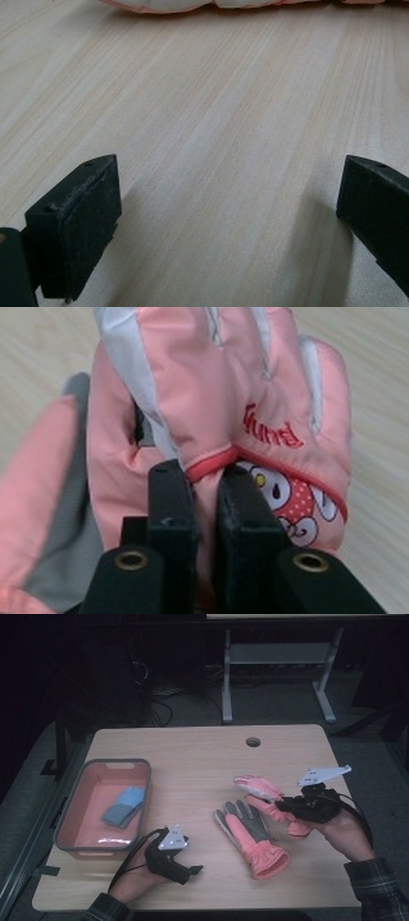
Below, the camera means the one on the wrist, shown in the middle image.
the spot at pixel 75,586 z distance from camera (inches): 8.1
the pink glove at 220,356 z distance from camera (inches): 4.0
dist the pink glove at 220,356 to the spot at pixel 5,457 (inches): 7.9
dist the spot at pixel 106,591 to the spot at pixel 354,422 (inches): 9.9
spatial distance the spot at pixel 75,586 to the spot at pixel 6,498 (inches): 2.5
